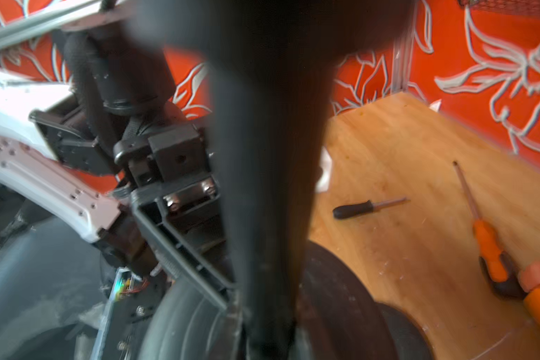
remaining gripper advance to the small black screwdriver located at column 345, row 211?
31.2 centimetres
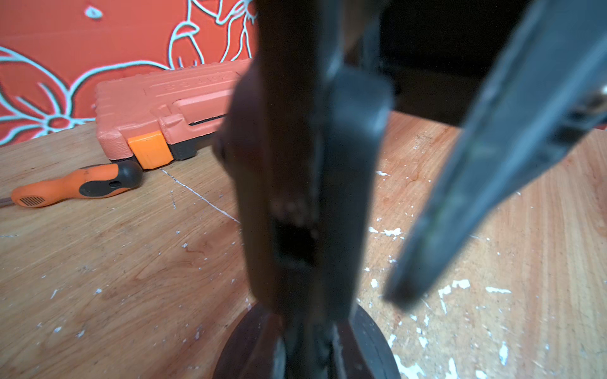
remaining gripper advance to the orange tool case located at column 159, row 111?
21.3 centimetres
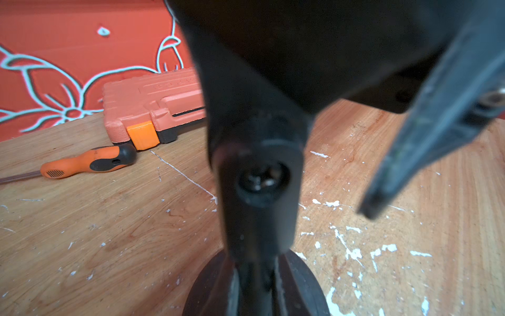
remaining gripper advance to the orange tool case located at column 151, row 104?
23.1 centimetres
